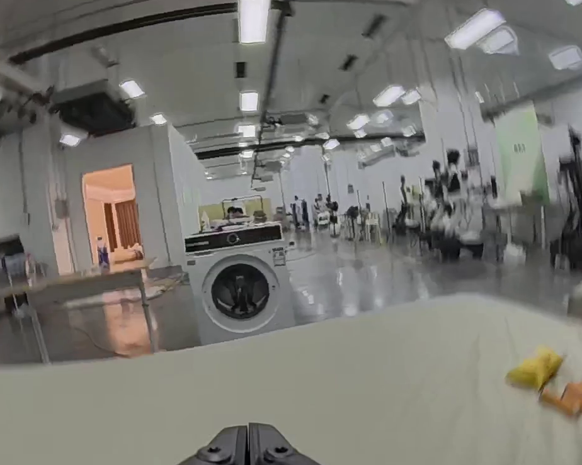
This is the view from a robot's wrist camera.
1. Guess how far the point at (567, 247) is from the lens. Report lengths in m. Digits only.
3.10
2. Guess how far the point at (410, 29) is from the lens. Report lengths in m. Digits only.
6.53
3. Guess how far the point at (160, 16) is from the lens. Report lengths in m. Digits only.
4.00
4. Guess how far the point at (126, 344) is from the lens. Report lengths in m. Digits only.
2.73
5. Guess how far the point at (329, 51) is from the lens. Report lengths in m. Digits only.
8.37
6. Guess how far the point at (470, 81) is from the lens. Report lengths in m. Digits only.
6.51
